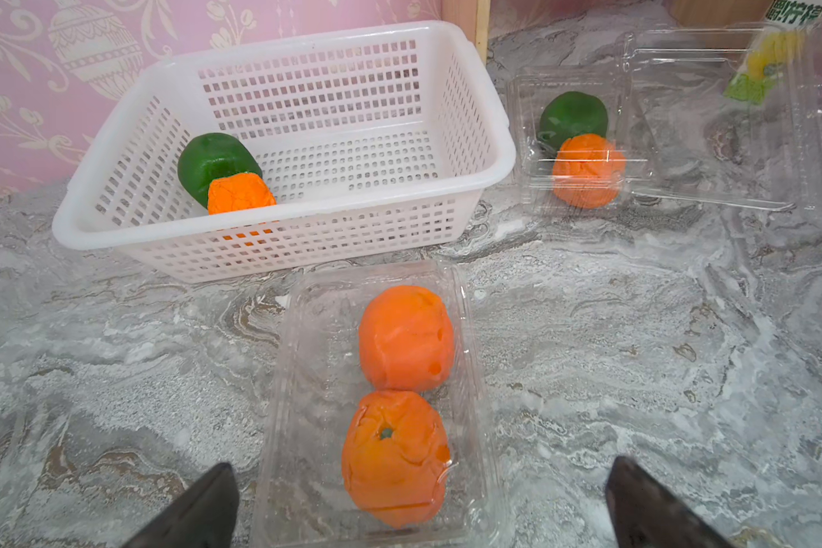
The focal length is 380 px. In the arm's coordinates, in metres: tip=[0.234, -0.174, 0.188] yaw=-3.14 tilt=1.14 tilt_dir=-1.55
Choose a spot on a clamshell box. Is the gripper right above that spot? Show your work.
Clamshell box: at (305, 399)
Where the gripper would land: (435, 540)
Gap right in the picture ≈ -0.101 m
Gap up in the picture ≈ 0.085 m
Picture right, in the arm's axes = (cos(yaw), sin(yaw)) = (cos(-3.14), sin(-3.14)) = (-1.000, -0.002)
Picture up, in the arm's axes = (-sin(yaw), cos(yaw)) = (0.002, -1.000)
Move = gap right · picture right + gap up · picture up = -0.101 · (-1.000, -0.002) + 0.085 · (0.002, -1.000) = (0.101, -0.085) m
Goal = tip + move = (0.234, -0.174) + (0.101, -0.085) = (0.335, -0.259) m
Length of the move = √(0.101² + (-0.085)²) = 0.132 m
Lined up (within 0.02 m)? 0.132 ≥ 0.02, so no
